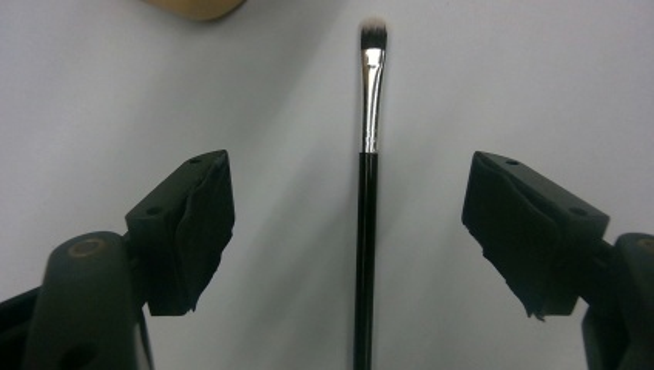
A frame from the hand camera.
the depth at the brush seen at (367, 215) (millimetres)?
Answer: ~139 millimeters
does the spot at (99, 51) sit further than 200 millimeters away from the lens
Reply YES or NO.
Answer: NO
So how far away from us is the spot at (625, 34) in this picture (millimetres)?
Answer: ~140 millimeters
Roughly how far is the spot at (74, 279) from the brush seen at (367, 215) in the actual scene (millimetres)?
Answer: ~102 millimeters
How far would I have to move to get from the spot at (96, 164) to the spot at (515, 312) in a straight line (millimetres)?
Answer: ~188 millimeters
